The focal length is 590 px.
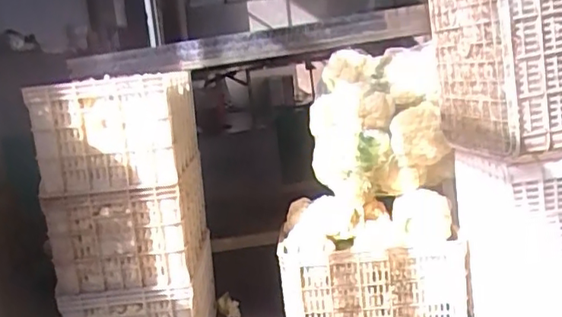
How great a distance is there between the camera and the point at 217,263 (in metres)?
2.104

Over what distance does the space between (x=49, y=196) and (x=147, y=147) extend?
28.3 centimetres

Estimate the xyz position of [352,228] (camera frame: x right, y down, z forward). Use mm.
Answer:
(210, 204, 1732)

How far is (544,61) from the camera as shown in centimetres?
116.5

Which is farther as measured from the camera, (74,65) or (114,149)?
(74,65)

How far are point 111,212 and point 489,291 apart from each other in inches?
40.82

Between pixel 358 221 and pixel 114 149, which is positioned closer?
pixel 114 149

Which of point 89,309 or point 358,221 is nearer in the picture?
point 89,309

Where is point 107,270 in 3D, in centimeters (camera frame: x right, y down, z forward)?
(-44.4, 28.5, 150.5)

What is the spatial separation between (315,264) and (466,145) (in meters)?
0.517

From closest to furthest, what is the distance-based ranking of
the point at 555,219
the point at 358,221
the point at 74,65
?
the point at 555,219 < the point at 358,221 < the point at 74,65

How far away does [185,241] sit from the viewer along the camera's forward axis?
1550 mm

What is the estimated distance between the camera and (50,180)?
1493mm

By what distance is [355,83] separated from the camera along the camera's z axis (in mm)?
1996

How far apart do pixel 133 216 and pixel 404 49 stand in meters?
1.053

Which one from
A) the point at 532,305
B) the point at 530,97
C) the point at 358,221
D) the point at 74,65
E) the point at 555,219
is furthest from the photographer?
the point at 74,65

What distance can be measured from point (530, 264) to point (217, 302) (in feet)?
3.342

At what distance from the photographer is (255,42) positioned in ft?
7.510

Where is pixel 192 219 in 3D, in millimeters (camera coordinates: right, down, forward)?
(-247, 170, 1651)

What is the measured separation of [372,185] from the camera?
1.787 metres

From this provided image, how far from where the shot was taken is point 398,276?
167.0 cm

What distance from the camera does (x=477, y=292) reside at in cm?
164.7

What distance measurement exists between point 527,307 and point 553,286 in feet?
0.340
